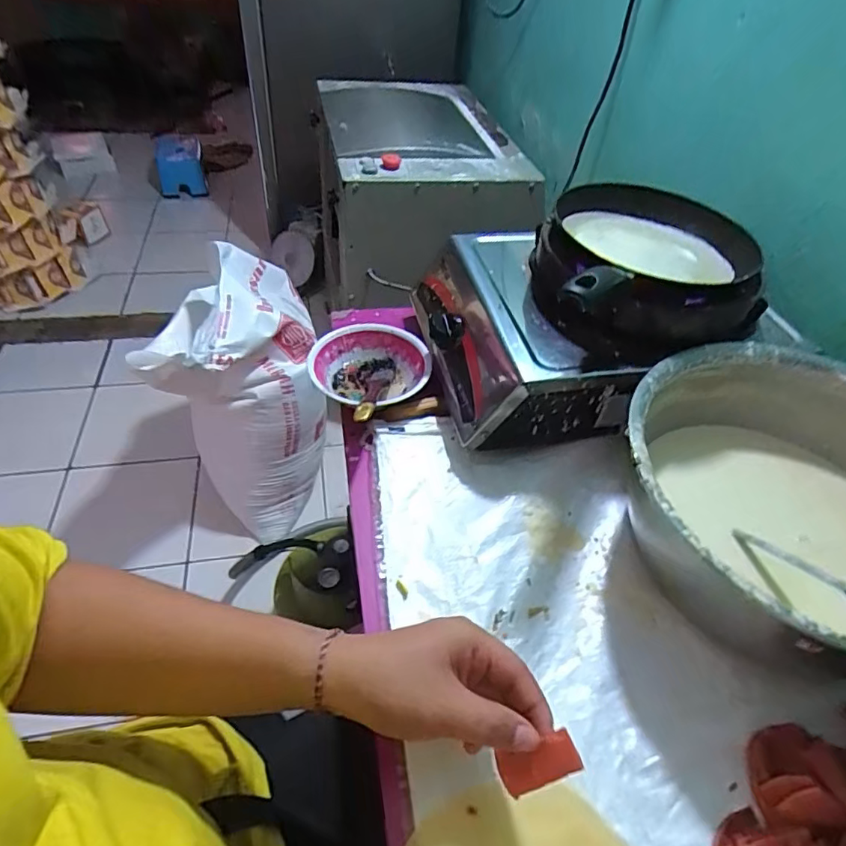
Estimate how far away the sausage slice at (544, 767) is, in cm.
31.9
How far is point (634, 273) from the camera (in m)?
0.537
